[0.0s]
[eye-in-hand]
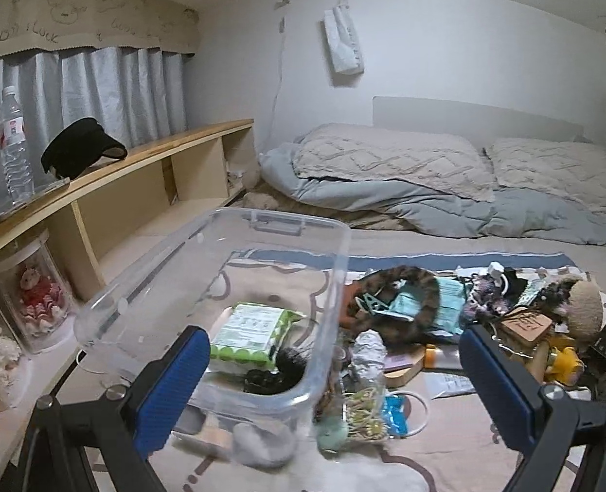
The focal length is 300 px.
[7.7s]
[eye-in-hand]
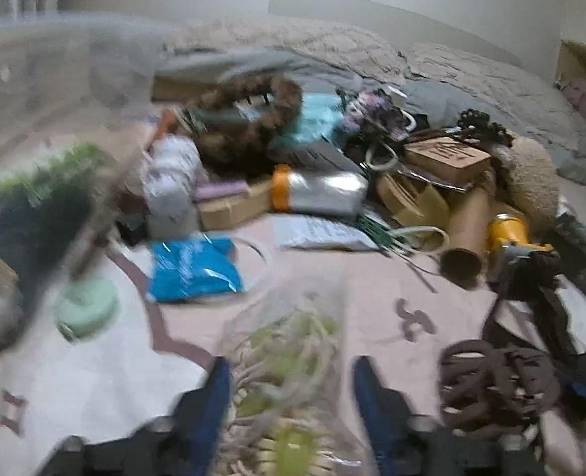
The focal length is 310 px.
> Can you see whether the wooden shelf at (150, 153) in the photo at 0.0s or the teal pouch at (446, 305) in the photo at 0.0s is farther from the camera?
the wooden shelf
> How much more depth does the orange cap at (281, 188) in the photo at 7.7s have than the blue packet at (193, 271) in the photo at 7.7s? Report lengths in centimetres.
approx. 8.7cm
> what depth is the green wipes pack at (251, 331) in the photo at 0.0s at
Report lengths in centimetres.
approx. 45.5cm
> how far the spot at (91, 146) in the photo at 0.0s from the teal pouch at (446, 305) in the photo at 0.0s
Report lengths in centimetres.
approx. 75.1cm
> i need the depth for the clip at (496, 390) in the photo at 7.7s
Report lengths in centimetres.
approx. 12.4cm
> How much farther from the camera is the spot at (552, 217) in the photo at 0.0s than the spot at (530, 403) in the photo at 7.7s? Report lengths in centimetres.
64.2cm
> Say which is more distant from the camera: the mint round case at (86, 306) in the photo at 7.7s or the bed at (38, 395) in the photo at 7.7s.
the mint round case
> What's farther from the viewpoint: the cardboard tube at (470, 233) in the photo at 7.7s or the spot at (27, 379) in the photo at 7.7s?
the cardboard tube at (470, 233) in the photo at 7.7s
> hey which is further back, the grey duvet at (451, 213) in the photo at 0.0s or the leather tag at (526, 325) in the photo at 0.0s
the grey duvet
